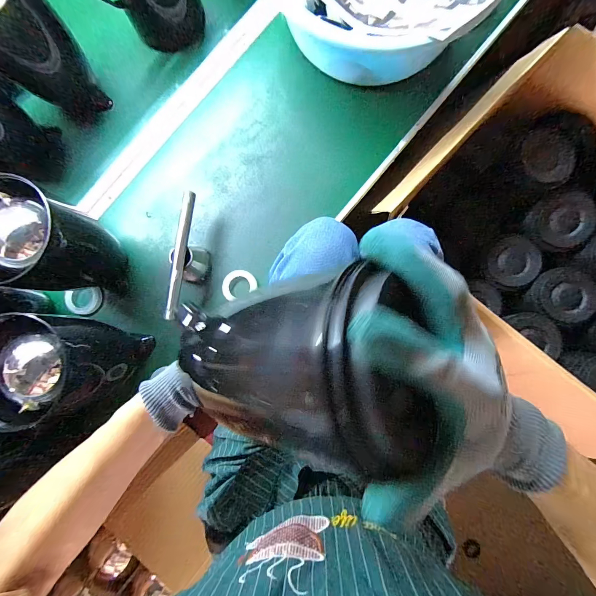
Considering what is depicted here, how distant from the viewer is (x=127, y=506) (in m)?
0.568

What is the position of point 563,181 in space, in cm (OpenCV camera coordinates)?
(55.3, -24.2, 63.2)

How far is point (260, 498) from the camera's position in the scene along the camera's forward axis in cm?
38.5

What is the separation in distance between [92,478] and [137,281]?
1.137 feet

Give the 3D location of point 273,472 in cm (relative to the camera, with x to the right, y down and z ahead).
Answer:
(-3.1, 22.0, 38.6)

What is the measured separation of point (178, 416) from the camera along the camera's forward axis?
0.998ft

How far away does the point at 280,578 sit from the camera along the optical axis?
0.789 ft

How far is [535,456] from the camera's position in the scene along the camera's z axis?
0.671 ft

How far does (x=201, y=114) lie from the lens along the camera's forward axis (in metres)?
0.557

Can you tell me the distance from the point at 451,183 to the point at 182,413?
0.713m

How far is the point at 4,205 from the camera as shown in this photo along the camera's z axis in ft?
1.251

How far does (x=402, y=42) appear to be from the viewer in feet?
1.398

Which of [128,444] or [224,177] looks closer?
[128,444]

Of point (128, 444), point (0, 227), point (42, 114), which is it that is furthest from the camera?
point (42, 114)

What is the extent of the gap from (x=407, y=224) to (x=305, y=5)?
1.349 feet

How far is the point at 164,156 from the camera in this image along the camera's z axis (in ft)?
1.806

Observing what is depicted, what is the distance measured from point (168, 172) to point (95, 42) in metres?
0.278

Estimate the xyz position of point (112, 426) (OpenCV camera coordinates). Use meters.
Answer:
(-0.176, 0.122, 0.291)

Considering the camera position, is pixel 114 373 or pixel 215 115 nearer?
pixel 114 373

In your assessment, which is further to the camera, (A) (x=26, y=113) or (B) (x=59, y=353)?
(A) (x=26, y=113)

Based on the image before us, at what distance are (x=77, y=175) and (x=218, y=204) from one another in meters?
0.297

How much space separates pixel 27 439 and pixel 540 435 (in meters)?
0.526

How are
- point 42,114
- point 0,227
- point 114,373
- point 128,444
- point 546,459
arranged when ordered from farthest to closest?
point 42,114 > point 114,373 > point 0,227 > point 128,444 > point 546,459
